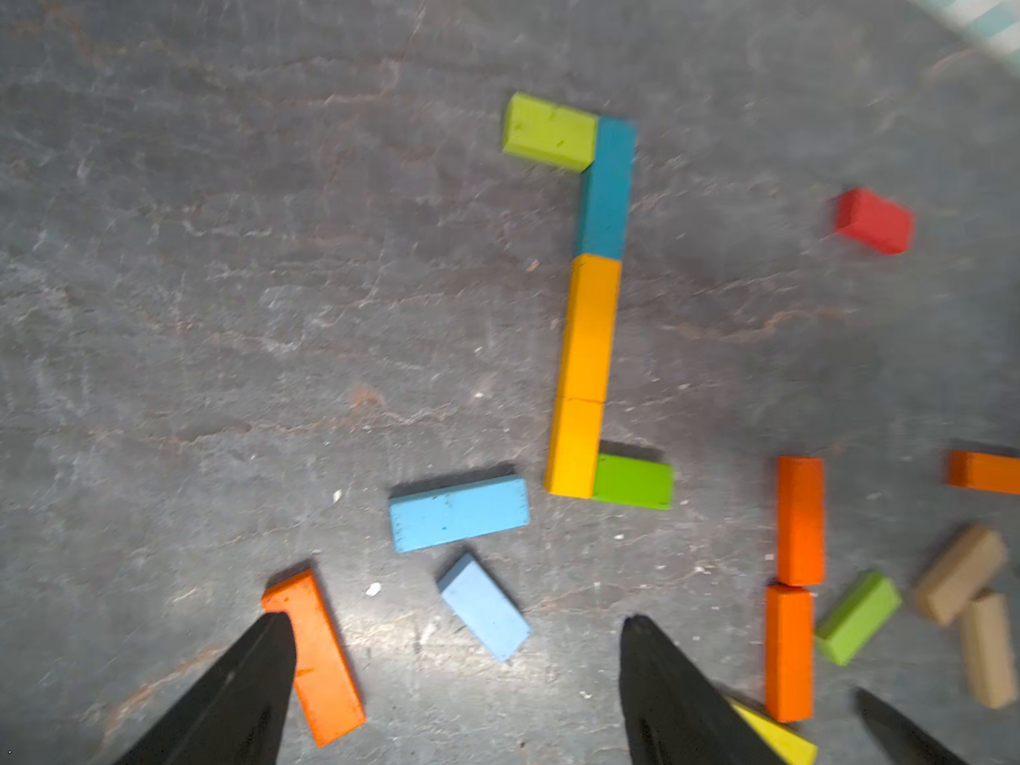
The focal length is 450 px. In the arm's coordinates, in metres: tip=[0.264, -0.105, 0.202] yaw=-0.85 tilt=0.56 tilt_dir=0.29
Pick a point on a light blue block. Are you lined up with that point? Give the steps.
Light blue block: pixel (436, 518)
Going straight down, the gripper lands at: (375, 487)
Gap right in the image ≈ 0.035 m
Gap up in the image ≈ -0.018 m
Image right, in the arm's axes = (cos(yaw), sin(yaw)) = (cos(-0.85), sin(-0.85)) = (0.660, -0.751)
Image up, in the arm's axes = (-sin(yaw), cos(yaw)) = (0.751, 0.660)
Move = gap right · image right + gap up · image up = 0.035 · (0.660, -0.751) + (-0.018) · (0.751, 0.660) = (0.010, -0.038) m
Target = tip + move = (0.264, -0.105) + (0.010, -0.038) = (0.274, -0.143) m
Distance to move = √(0.010² + (-0.038)²) = 0.039 m
Lined up (within 0.02 m)? 0.039 ≥ 0.02, so no
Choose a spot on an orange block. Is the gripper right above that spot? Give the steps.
Orange block: pixel (324, 681)
Going straight down, the gripper lands at: (375, 487)
Gap right in the image ≈ -0.030 m
Gap up in the image ≈ -0.100 m
Image right, in the arm's axes = (cos(yaw), sin(yaw)) = (cos(-0.85), sin(-0.85)) = (0.660, -0.751)
Image up, in the arm's axes = (-sin(yaw), cos(yaw)) = (0.751, 0.660)
Move = gap right · image right + gap up · image up = -0.030 · (0.660, -0.751) + (-0.100) · (0.751, 0.660) = (-0.095, -0.043) m
Target = tip + move = (0.264, -0.105) + (-0.095, -0.043) = (0.169, -0.148) m
Distance to move = √((-0.095)² + (-0.043)²) = 0.104 m
Lined up (within 0.02 m)? 0.104 ≥ 0.02, so no
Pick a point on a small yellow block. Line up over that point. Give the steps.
Small yellow block: pixel (595, 273)
Going straight down, the gripper lands at: (375, 487)
Gap right in the image ≈ 0.143 m
Gap up in the image ≈ 0.128 m
Image right, in the arm's axes = (cos(yaw), sin(yaw)) = (cos(-0.85), sin(-0.85)) = (0.660, -0.751)
Image up, in the arm's axes = (-sin(yaw), cos(yaw)) = (0.751, 0.660)
Move = gap right · image right + gap up · image up = 0.143 · (0.660, -0.751) + 0.128 · (0.751, 0.660) = (0.191, -0.023) m
Target = tip + move = (0.264, -0.105) + (0.191, -0.023) = (0.455, -0.128) m
Distance to move = √(0.191² + (-0.023)²) = 0.192 m
Lined up before the move (within 0.02 m)? 0.192 ≥ 0.02, so no
